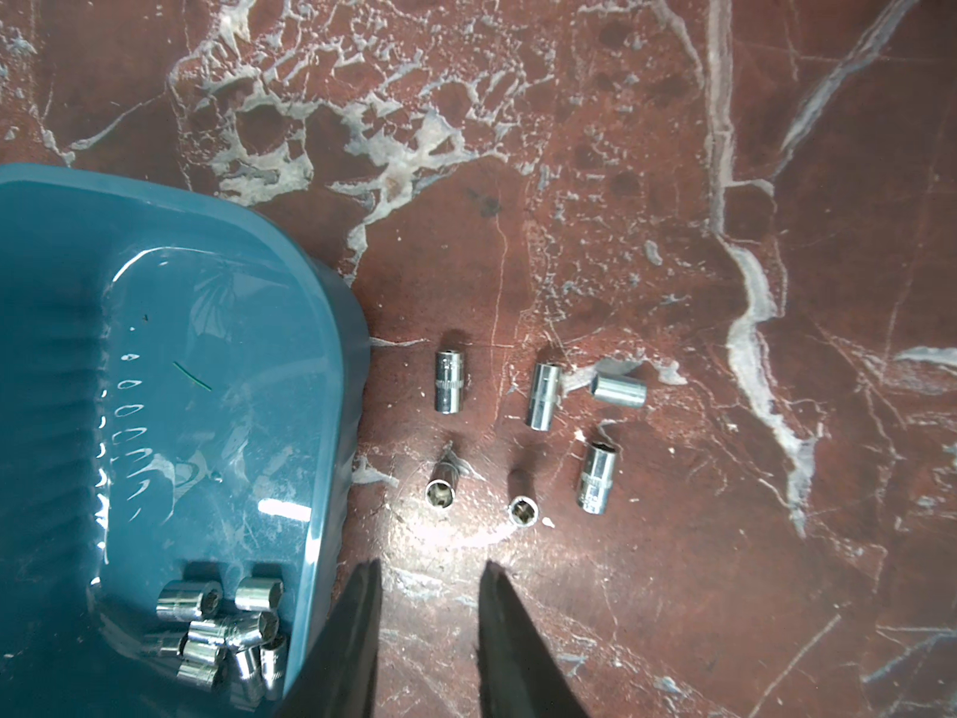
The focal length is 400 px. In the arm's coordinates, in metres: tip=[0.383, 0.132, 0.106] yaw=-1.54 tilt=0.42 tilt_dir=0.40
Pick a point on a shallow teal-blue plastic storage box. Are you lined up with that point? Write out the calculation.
Shallow teal-blue plastic storage box: at (145, 355)
Going straight down, the gripper lands at: (460, 455)
Gap right in the image ~ -0.163 m
Gap up in the image ~ 0.040 m
Image right, in the arm's axes = (cos(yaw), sin(yaw)) = (cos(-1.54), sin(-1.54)) = (0.031, -1.000)
Image up, in the arm's axes = (-sin(yaw), cos(yaw)) = (1.000, 0.031)
Move = gap right * image right + gap up * image up = -0.163 * (0.031, -1.000) + 0.040 * (1.000, 0.031) = (0.035, 0.164) m
Goal = tip + move = (0.383, 0.132) + (0.035, 0.164) = (0.418, 0.296) m
Distance to move = sqrt(0.035**2 + 0.164**2) = 0.168 m
Lined up (within 0.02 m)? 0.168 >= 0.02, so no
